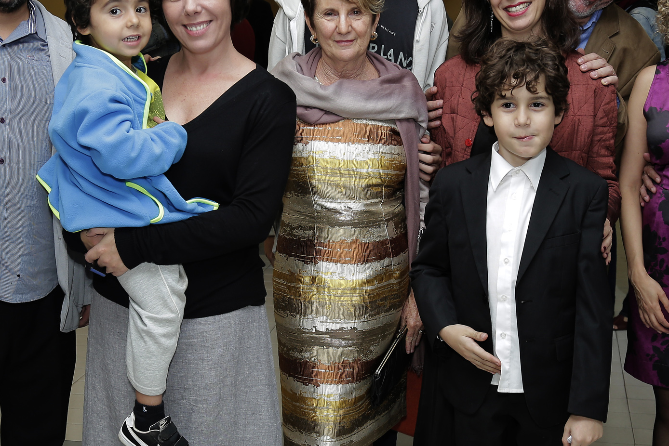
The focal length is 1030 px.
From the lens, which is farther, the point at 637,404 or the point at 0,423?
the point at 637,404

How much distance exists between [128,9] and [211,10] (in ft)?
0.65

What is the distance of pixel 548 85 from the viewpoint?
242 centimetres

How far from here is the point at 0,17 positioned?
8.99 feet

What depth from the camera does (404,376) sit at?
9.93ft

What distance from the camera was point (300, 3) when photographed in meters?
3.03

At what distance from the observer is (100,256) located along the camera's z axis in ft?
7.89

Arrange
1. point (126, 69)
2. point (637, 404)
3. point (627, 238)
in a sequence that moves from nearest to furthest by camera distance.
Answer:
point (126, 69) → point (627, 238) → point (637, 404)

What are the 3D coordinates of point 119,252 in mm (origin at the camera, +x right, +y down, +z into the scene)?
(-504, 70, 2390)

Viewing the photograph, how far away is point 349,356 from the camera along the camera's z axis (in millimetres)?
2765

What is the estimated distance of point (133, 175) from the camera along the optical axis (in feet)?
7.66

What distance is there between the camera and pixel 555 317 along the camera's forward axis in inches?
96.3

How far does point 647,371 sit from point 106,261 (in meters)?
1.56

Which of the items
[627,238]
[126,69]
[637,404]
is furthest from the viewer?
[637,404]

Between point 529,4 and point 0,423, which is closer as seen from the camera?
point 529,4

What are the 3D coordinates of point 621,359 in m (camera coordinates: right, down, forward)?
(1.49, 0.71, 5.37)

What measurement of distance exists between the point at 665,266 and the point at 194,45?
1.41 metres

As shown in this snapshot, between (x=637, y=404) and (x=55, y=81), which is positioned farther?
(x=637, y=404)

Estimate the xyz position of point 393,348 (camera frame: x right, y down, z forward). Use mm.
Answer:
(164, 352, 2860)

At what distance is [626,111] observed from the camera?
293cm

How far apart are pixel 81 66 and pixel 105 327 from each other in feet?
2.16

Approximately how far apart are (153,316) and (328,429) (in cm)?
64

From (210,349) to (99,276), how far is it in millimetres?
347
